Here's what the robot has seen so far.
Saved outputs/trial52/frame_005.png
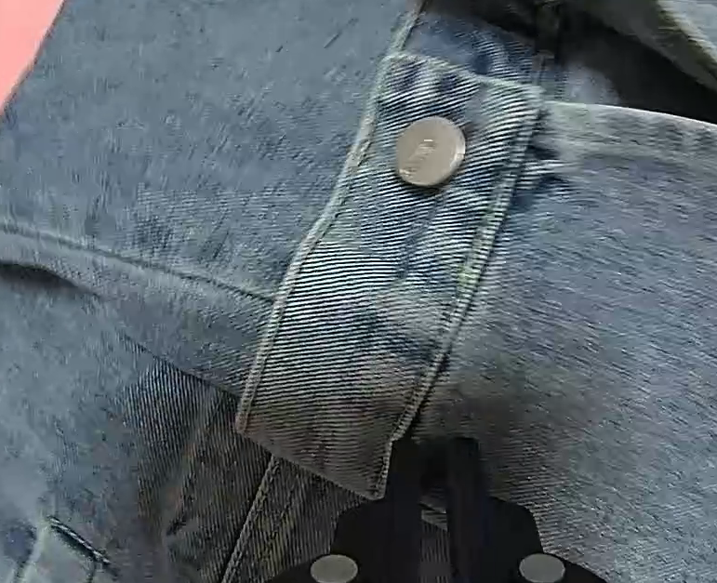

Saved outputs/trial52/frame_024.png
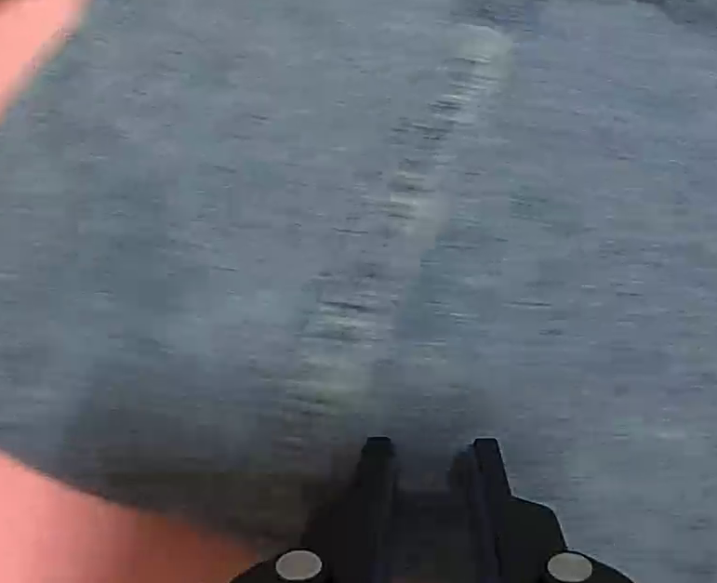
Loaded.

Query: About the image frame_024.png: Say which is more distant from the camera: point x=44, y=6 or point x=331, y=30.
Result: Looks like point x=44, y=6.
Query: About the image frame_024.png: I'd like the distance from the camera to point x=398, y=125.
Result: Somewhere near 14.8 centimetres.
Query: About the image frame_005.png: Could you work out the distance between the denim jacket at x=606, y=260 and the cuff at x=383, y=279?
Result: The distance is about 4.2 centimetres.
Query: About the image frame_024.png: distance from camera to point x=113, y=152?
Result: Approximately 15.6 centimetres.
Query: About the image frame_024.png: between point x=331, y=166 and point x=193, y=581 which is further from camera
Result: Farther: point x=331, y=166
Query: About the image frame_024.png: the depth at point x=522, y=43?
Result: Estimated at 15.4 centimetres.
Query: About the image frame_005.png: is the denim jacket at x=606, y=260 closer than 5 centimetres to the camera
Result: No
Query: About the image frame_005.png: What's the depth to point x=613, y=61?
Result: Close to 11.1 centimetres.
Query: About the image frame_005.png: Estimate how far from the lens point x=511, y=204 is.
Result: About 10.5 centimetres from the camera.
